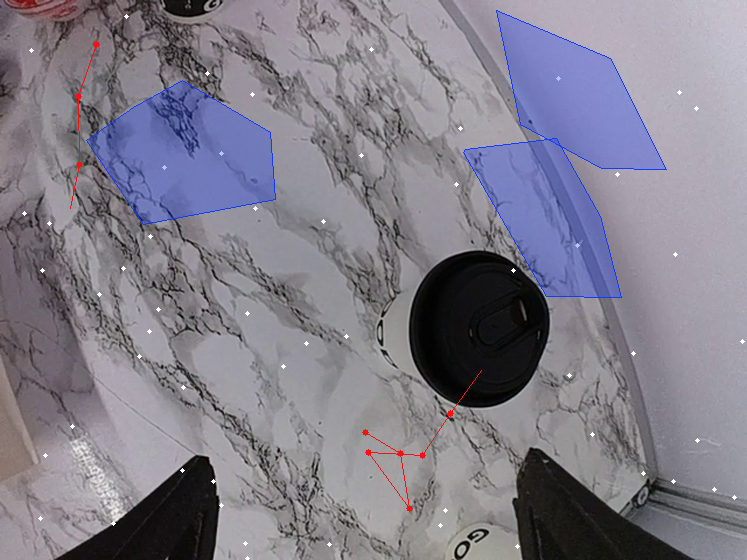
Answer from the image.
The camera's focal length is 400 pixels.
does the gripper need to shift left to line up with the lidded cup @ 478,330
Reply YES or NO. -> NO.
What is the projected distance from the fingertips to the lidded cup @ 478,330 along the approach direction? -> 11.1 cm.
